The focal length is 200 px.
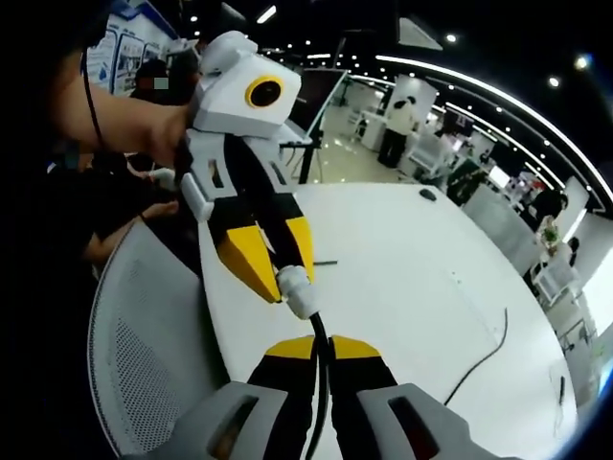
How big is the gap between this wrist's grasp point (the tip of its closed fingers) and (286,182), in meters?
0.11

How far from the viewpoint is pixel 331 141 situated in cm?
387.9

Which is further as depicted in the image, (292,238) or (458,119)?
(458,119)

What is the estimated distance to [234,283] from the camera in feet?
1.12

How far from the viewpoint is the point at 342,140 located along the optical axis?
13.577ft

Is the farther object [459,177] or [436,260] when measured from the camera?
[459,177]

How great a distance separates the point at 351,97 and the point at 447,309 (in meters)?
5.87

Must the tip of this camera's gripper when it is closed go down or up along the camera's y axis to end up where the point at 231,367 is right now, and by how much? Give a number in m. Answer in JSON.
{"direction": "down", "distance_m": 0.127}

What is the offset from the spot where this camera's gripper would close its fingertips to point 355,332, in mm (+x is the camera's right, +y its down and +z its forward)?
(67, 103, 199)

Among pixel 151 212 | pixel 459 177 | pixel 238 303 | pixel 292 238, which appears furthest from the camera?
pixel 459 177

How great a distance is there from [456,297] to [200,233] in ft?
2.17

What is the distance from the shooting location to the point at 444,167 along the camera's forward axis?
2.55 metres

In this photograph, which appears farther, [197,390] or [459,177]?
[459,177]

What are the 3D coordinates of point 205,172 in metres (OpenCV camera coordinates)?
(-0.067, -0.040, 0.106)

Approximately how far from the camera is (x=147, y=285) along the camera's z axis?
7.61 inches

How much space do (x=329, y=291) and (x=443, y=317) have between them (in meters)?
0.29

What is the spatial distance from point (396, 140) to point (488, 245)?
3.01m

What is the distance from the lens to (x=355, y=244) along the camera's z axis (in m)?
0.49

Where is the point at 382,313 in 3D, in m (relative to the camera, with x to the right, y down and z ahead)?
(0.132, 0.148, 0.363)

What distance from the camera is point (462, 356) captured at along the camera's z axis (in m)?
0.30

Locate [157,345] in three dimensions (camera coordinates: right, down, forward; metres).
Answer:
(-0.197, 0.134, 0.168)

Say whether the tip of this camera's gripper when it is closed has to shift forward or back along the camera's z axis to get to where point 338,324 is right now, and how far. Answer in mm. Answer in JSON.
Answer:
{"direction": "forward", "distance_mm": 204}

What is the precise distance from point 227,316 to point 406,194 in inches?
32.69

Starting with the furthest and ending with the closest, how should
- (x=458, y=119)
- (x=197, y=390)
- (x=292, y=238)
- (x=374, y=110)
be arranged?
(x=374, y=110) > (x=458, y=119) > (x=197, y=390) > (x=292, y=238)

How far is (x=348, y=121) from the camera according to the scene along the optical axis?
14.680ft

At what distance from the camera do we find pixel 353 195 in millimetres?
683

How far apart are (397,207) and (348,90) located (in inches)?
221.55
